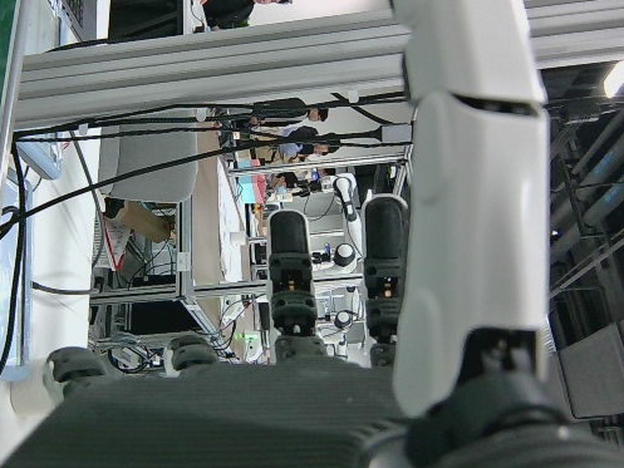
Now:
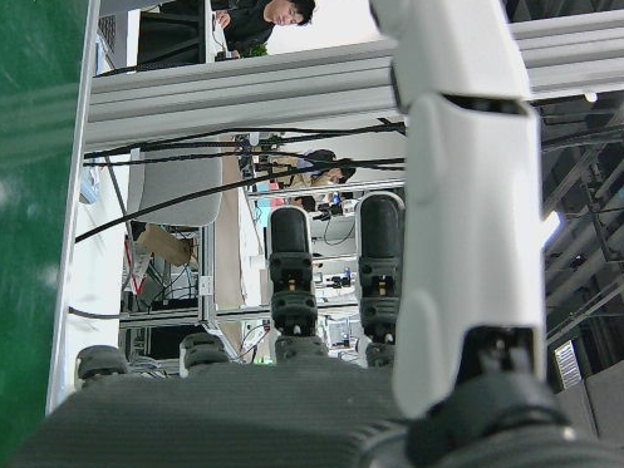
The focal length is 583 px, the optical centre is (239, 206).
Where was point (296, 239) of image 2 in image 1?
moved
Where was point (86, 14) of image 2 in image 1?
out of view
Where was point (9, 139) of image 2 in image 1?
out of view
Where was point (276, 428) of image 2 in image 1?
on the gripper
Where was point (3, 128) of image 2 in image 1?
out of view
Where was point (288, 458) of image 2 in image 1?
on the gripper
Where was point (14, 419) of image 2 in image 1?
out of view
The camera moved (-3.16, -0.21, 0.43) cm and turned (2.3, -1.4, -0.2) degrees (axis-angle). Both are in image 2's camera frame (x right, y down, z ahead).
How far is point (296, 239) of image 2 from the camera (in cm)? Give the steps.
Match in image 1: it moved, so can't triangulate
Estimated depth ≈ 25.1 cm
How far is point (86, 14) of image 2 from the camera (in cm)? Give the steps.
Match in image 1: out of view, so can't triangulate
Estimated depth ≈ 36.6 cm
